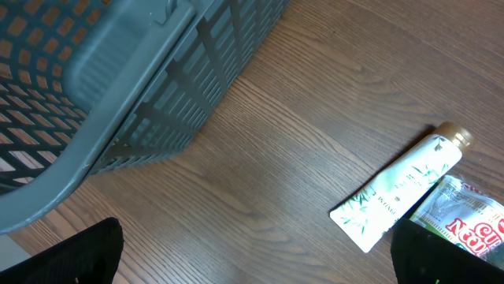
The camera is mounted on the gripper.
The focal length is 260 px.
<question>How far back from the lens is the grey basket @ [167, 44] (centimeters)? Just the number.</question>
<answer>14</answer>
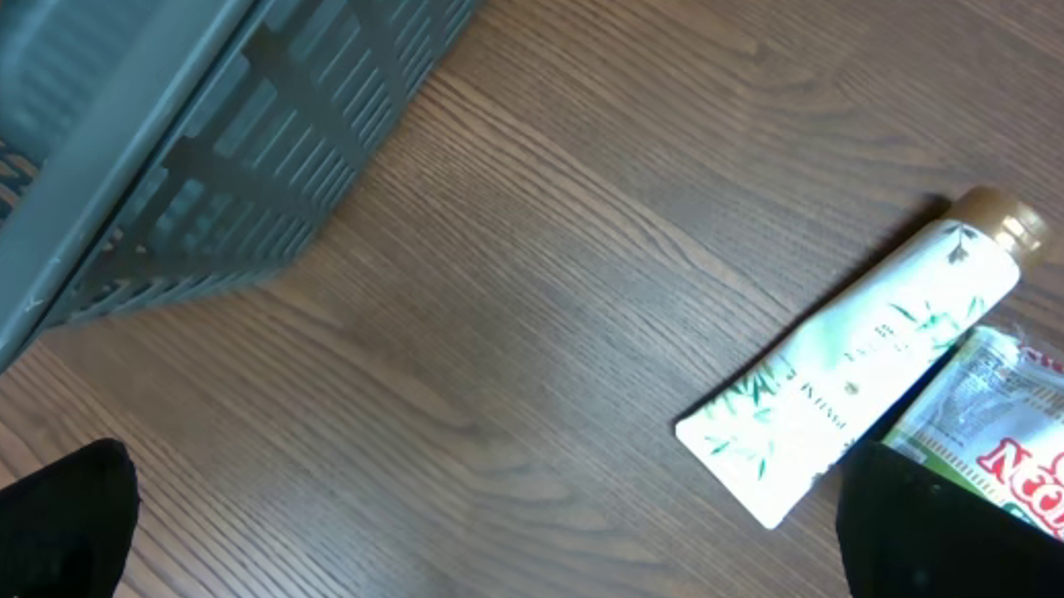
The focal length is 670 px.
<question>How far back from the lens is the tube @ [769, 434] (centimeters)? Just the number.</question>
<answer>36</answer>
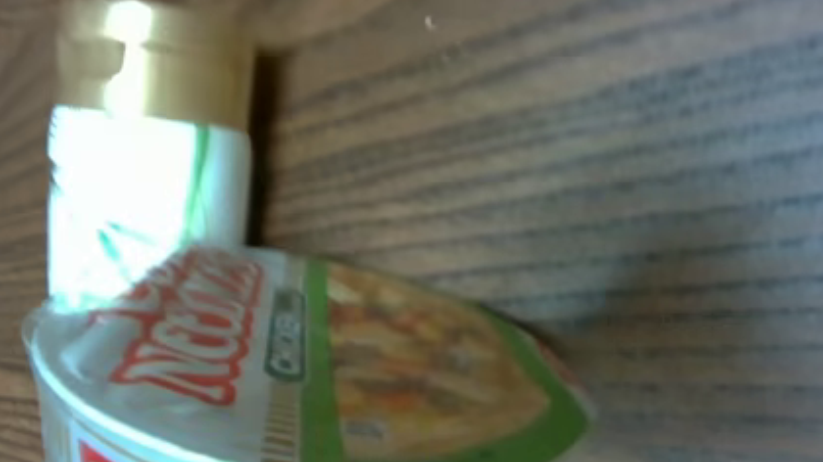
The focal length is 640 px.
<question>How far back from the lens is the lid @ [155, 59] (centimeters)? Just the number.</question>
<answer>15</answer>
